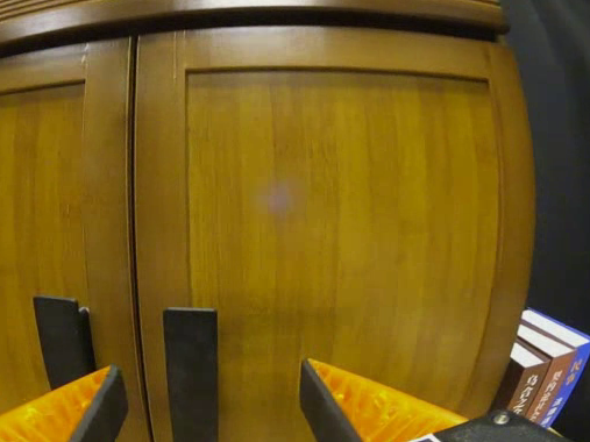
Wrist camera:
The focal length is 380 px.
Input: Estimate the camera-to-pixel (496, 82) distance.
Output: 24.1 cm
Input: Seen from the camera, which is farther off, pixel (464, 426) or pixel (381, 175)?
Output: Pixel (381, 175)
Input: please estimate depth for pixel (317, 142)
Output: 23.6 cm
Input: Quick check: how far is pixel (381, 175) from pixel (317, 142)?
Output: 4.9 cm
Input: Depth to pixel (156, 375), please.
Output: 24.5 cm
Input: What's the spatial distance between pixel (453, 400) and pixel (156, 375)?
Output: 25.0 cm
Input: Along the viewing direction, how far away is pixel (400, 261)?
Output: 25.0 cm
